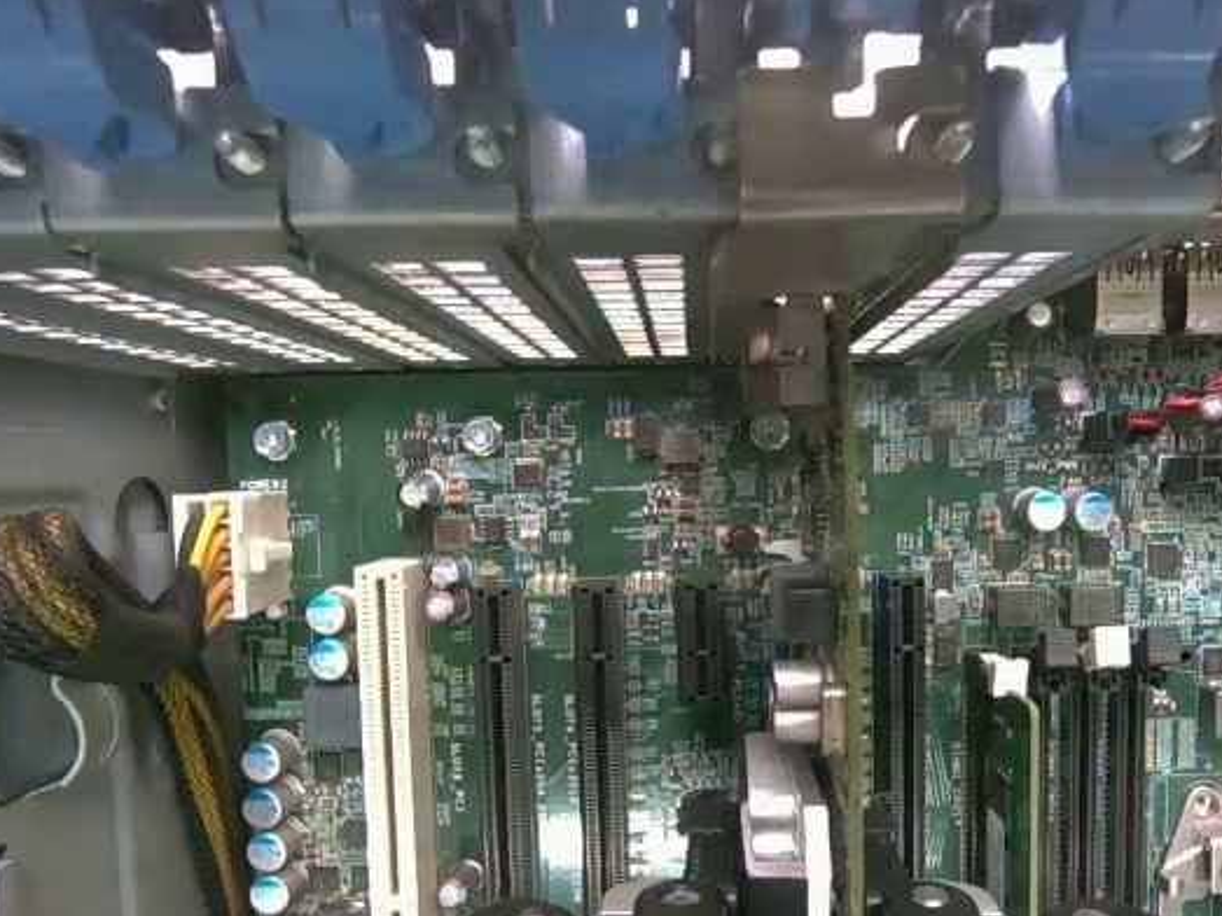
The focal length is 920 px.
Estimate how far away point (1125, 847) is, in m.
0.196
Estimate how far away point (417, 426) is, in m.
0.188
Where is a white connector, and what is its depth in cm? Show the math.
Pixel: (255, 512)
Edge pixels: (233, 491), (233, 618)
Span in pixels = 618 - 491 = 127 px
Physical span: about 2.3 cm
Depth = focal length * physical span / span in pixels = 920 * 2.3 / 127 = 16.7 cm
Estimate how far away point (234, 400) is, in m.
0.186
